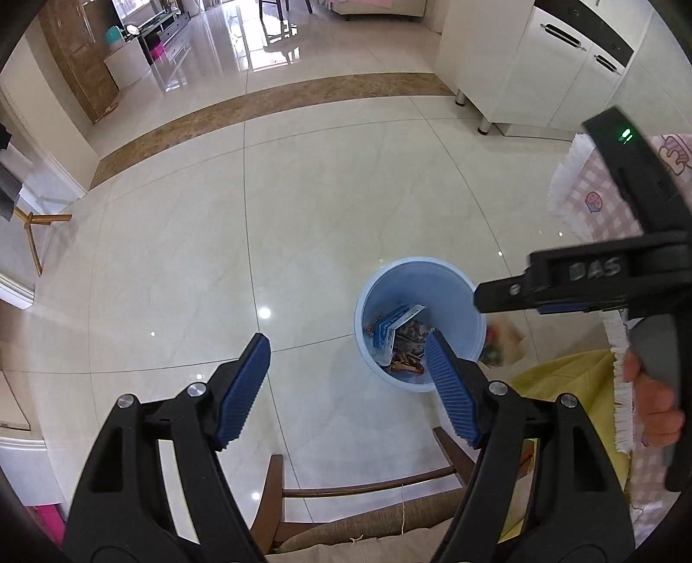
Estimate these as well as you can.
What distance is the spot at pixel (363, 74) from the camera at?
About 113.5 centimeters from the camera.
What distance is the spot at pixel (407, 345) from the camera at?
About 59.8 centimeters from the camera.
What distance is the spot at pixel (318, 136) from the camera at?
About 92.7 centimeters from the camera.
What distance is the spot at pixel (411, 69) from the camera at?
About 118.7 centimeters from the camera.
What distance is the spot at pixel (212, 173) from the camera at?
About 86.7 centimeters from the camera.
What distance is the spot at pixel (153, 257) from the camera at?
About 74.2 centimeters from the camera.
